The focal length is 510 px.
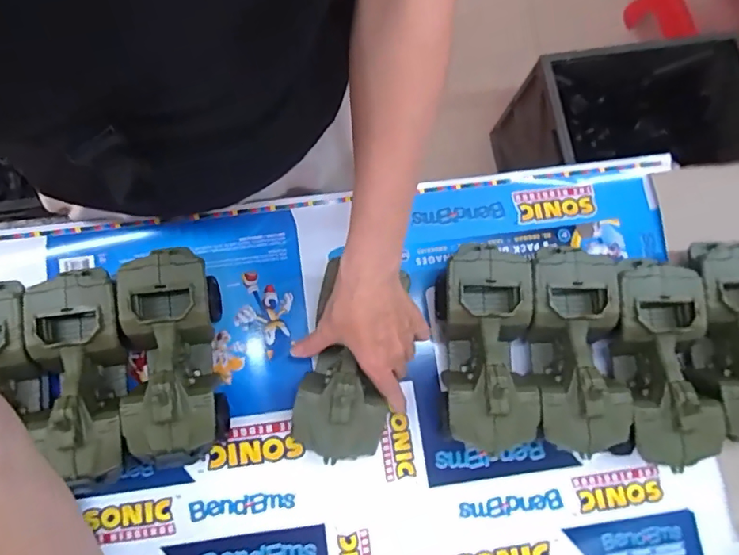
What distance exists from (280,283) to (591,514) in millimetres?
376

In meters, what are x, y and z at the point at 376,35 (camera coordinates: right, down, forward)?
(0.004, -0.157, 0.328)

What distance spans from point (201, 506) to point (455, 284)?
316 millimetres

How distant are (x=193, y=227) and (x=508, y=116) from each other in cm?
92.0

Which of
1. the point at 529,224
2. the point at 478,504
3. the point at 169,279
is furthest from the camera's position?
the point at 529,224

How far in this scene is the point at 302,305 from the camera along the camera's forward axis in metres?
0.518

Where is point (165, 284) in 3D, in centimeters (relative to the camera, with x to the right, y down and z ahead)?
(-18.2, 0.6, 44.3)

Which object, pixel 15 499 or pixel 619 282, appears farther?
pixel 619 282

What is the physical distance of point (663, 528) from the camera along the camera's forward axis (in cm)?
49.6

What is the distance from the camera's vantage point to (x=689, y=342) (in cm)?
49.2

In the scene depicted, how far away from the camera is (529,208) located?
0.555 metres

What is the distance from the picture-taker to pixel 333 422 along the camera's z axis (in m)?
0.426

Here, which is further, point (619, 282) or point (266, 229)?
point (266, 229)

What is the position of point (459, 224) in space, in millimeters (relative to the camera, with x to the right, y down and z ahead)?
(96, -56, 546)

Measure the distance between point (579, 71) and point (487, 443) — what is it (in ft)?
3.166

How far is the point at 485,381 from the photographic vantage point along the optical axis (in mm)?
443

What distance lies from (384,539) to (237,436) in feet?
0.557

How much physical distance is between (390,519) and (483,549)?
9.1 cm

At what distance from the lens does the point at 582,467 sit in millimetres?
503

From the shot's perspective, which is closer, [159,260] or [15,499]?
[15,499]

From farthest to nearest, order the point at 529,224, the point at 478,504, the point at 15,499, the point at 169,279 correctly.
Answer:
the point at 529,224 > the point at 478,504 > the point at 169,279 > the point at 15,499

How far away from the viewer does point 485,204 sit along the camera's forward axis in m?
0.551

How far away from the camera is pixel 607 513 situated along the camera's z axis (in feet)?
1.626
